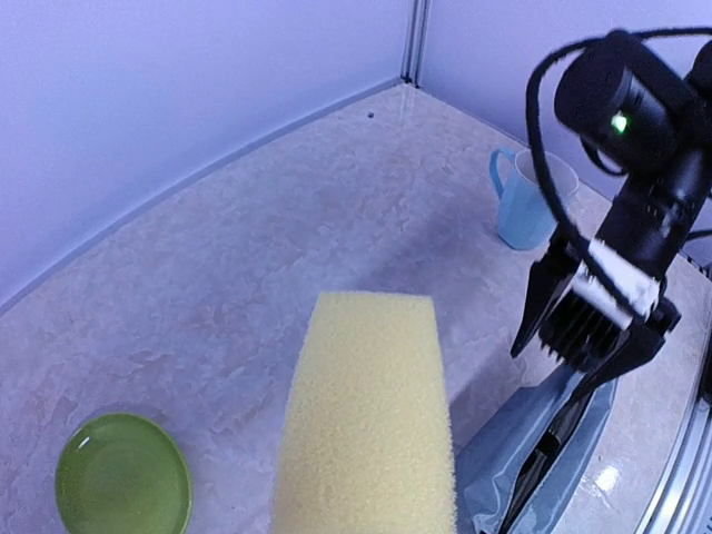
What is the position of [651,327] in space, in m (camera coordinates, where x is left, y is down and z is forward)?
(-0.177, 0.036, 0.189)

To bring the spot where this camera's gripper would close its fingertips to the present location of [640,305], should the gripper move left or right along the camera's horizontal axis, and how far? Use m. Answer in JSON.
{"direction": "right", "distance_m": 0.130}

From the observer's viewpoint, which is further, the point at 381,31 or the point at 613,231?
the point at 381,31

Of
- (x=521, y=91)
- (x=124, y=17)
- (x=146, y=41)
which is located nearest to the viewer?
(x=124, y=17)

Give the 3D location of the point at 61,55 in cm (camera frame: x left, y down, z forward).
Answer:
(33.5, -24.1, 31.0)

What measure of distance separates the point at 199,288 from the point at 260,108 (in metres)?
0.33

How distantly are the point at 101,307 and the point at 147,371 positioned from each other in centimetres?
11.4

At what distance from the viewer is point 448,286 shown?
441mm

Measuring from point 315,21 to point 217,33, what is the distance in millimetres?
179

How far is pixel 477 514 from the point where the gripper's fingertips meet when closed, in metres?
0.18

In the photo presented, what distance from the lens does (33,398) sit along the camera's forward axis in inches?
12.68

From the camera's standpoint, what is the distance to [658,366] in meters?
0.38

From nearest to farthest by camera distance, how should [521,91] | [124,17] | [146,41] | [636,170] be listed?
[636,170] → [124,17] → [146,41] → [521,91]

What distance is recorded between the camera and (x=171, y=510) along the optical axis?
27.4 centimetres

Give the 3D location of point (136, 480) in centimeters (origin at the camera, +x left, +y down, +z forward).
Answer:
(20.4, 19.5, 28.6)

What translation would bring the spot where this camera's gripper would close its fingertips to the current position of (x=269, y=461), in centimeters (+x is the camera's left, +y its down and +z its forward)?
(8.0, 12.2, 22.4)

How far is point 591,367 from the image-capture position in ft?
0.53

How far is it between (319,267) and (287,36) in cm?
37.7

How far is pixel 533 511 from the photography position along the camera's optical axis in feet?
0.73

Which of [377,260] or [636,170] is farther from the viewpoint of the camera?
[377,260]

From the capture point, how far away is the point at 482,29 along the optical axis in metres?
0.63

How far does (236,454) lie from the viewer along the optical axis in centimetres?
31.8

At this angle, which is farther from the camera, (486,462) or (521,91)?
(521,91)

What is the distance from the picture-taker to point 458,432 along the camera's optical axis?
340mm

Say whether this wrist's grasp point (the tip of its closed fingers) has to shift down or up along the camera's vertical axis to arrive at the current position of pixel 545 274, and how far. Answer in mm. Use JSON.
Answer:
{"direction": "up", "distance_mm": 47}

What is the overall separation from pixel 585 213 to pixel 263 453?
550 millimetres

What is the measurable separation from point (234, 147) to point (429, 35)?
47.9 centimetres
